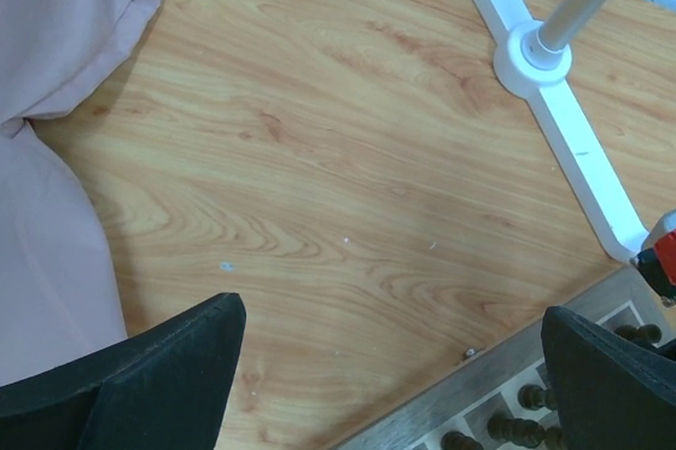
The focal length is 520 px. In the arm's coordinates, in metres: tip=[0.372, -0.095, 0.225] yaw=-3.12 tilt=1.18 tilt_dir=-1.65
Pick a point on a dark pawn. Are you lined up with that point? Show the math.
Dark pawn: pixel (460, 446)
Where the gripper would land, going straight down: (314, 363)
Offset right in the picture ~ 0.084 m
Offset up in the picture ~ -0.048 m
Picture right, in the arm's axes = (cos(yaw), sin(yaw)) = (cos(-3.12), sin(-3.12)) = (-1.000, -0.022)
Picture up, in the arm's axes = (-sin(yaw), cos(yaw)) = (0.022, -1.000)
Move = offset right * picture right + offset up * picture up = 0.084 * (-1.000, -0.022) + (-0.048) * (0.022, -1.000) = (-0.085, 0.046) m
New position = tip + move = (0.372, -0.095) + (-0.085, 0.046) = (0.287, -0.049) m
Length of the move = sqrt((-0.085)**2 + 0.046**2) = 0.097 m
Lined up (within 0.02 m)? 0.097 >= 0.02, so no
